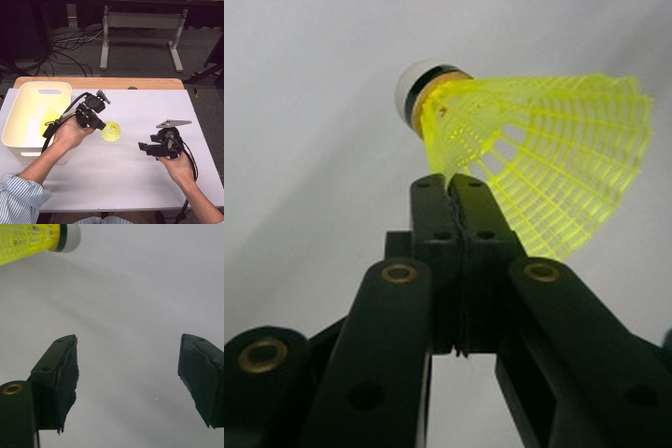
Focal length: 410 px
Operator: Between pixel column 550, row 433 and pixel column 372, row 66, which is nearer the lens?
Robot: pixel column 550, row 433
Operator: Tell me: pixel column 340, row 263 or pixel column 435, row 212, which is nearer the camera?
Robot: pixel column 435, row 212
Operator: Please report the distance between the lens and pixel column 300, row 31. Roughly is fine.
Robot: around 23 centimeters
